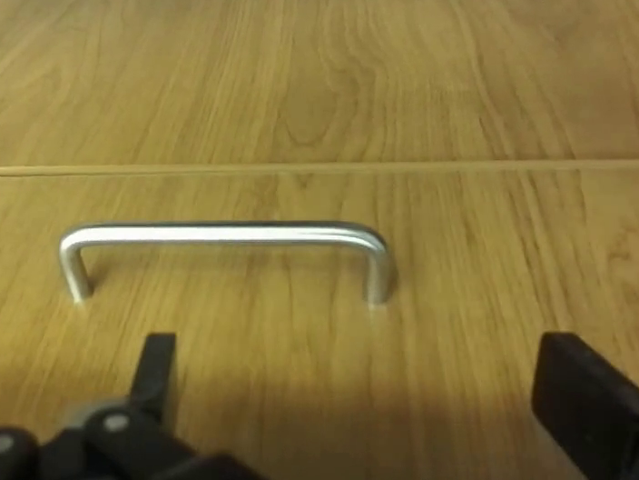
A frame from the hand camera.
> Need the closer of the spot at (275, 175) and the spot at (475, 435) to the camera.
The spot at (475, 435)
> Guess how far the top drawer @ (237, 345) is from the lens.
Approximately 21.4 centimetres
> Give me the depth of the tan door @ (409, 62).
Approximately 36.1 centimetres
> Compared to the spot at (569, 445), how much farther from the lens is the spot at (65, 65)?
Approximately 22.9 centimetres
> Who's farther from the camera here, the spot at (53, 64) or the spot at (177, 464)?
The spot at (53, 64)
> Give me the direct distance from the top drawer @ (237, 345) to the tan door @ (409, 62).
Approximately 20.7 centimetres
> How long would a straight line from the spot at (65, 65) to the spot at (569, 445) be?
Approximately 33.9 centimetres
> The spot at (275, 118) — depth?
Approximately 32.4 centimetres
